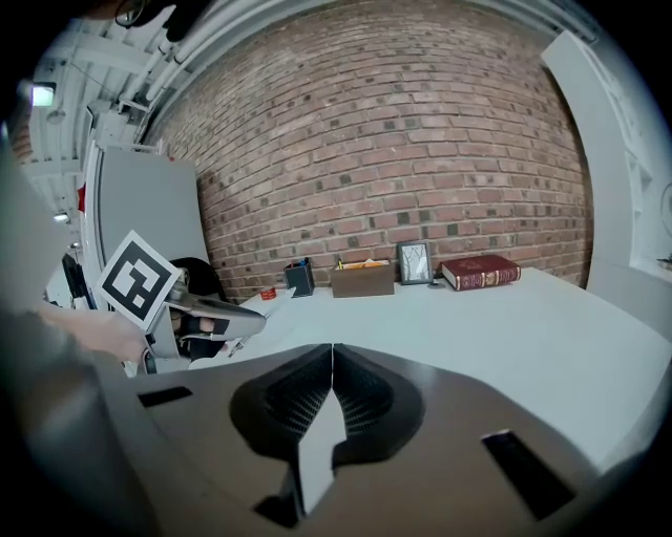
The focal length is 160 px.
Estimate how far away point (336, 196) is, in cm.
56.6
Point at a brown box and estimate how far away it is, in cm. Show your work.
Pixel: (362, 279)
Opposite edges: (331, 279), (394, 277)
Size in pixels = sqrt((394 - 331)**2 + (279 - 277)**2) = 63 px
Actual size ~ 19.6 cm
Depth = focal length * actual size / size in pixels = 160 * 19.6 / 63 = 49.8 cm
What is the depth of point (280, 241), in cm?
66.9
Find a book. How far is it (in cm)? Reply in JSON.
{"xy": [481, 272], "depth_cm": 36.2}
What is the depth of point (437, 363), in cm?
20.2
